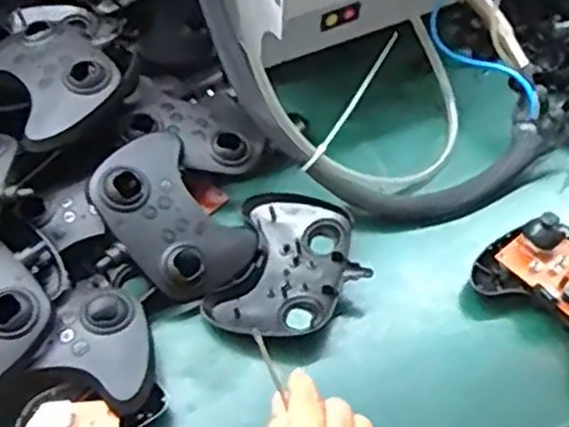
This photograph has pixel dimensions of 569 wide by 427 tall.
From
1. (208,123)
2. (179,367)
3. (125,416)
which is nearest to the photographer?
(125,416)

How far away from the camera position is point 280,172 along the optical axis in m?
0.589

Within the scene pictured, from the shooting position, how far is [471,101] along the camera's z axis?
26.28 inches

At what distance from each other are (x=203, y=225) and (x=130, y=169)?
6.4 cm

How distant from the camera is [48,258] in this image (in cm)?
48.9

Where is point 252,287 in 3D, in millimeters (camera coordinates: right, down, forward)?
(-23, 54, 520)

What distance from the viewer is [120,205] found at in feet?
1.615

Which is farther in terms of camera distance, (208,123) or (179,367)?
(208,123)

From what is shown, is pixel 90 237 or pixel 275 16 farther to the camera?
pixel 275 16

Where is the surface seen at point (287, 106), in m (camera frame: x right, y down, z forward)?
(0.003, -0.089, 0.619)

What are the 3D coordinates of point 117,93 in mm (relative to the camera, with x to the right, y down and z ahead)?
(-120, -86, 529)

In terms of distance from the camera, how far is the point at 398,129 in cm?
62.4

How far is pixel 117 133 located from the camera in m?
0.547

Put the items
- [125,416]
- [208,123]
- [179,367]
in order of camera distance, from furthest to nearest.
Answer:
[208,123]
[179,367]
[125,416]

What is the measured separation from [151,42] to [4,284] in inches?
10.41

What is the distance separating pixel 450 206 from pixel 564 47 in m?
0.195

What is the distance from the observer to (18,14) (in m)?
0.605

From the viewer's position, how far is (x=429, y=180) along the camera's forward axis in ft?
1.934

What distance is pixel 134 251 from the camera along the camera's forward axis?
49.3 cm

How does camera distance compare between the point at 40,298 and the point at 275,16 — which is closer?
the point at 40,298

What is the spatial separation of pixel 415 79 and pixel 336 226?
0.200 meters

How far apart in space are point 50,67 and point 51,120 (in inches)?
1.68

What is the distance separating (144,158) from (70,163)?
0.072m
